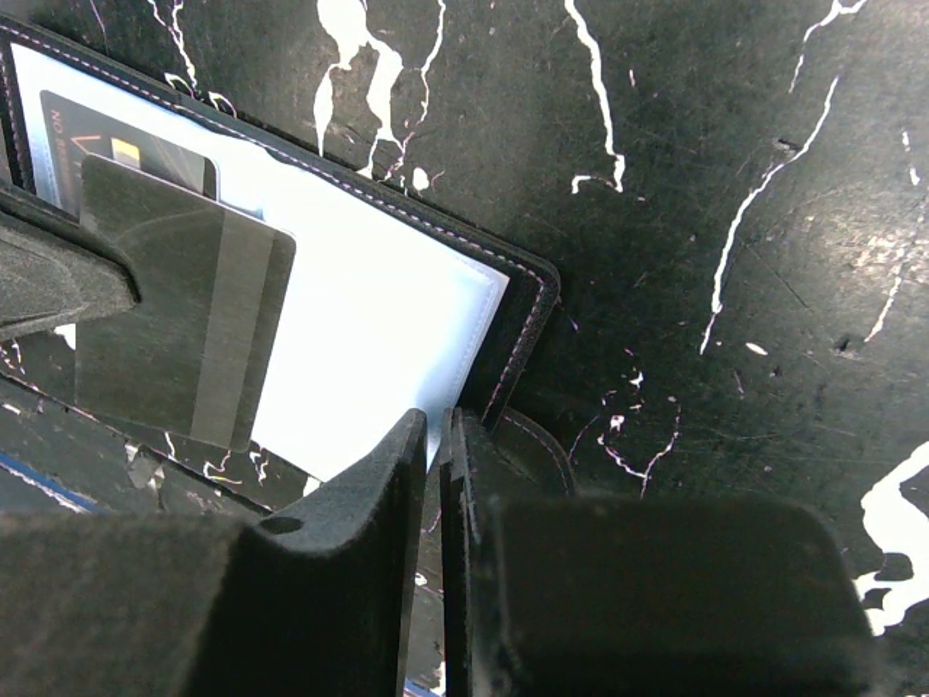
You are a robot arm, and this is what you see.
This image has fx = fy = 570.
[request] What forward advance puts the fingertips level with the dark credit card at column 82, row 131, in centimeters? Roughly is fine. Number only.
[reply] 6
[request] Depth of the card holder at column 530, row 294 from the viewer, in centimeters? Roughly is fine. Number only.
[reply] 13
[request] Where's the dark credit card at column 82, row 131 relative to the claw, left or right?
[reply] left
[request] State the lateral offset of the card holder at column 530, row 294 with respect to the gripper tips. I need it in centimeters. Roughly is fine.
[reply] right by 2
